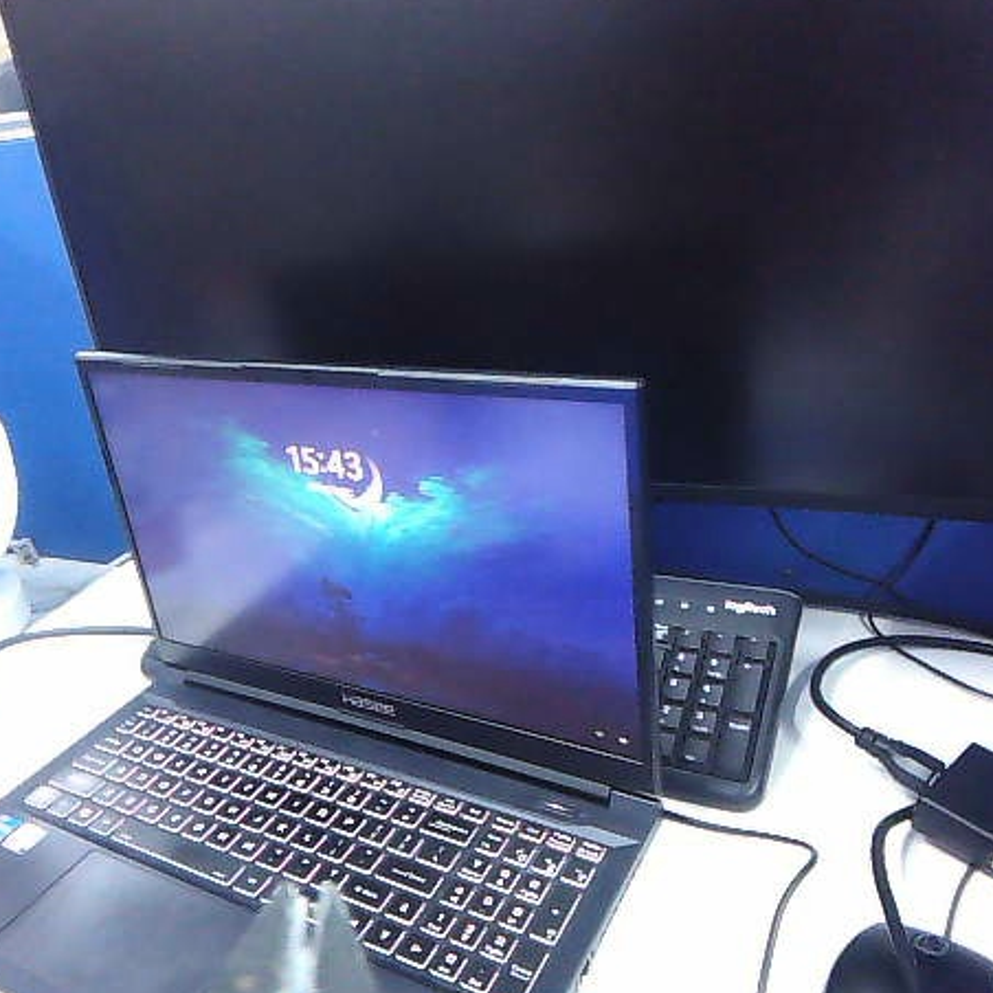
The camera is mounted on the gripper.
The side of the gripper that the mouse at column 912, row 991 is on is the right.
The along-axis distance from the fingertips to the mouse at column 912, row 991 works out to 17.6 cm.
